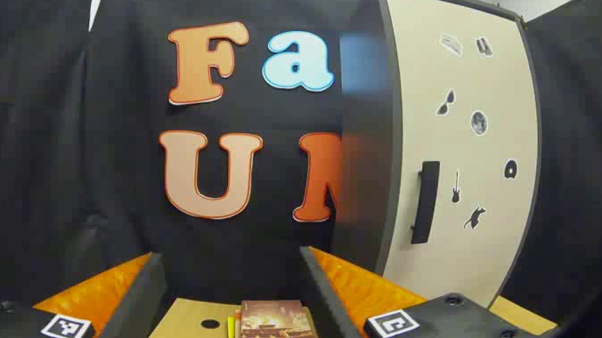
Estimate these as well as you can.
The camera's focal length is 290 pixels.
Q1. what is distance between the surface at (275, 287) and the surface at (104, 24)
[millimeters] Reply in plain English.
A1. Approximately 1327 mm.

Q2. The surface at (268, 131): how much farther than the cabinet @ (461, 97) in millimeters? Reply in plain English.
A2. Estimated 471 mm.

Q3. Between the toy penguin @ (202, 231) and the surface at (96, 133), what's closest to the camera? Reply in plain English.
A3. I can't spot any toy penguin.

